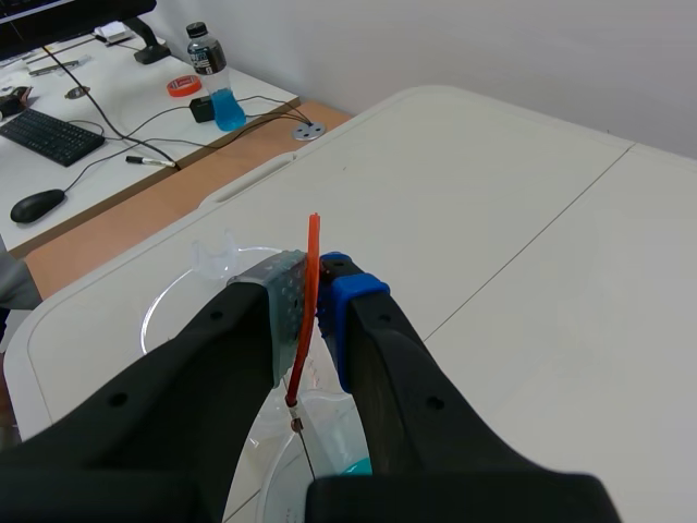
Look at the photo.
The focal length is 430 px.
Which one is less deep in the scene, the spot at pixel x=246, y=158 or the spot at pixel x=488, y=245?
spot at pixel x=488, y=245

Which has the larger depth value, the spot at pixel x=78, y=386 or the spot at pixel x=622, y=451?
spot at pixel x=78, y=386

Can you tell if the spot at pixel x=401, y=68 is closer to the camera than the spot at pixel x=610, y=259? Return a boolean.
false

Need depth of the spot at pixel x=648, y=27 from the camera. Report lengths in inches. Round it. Digits only.
18

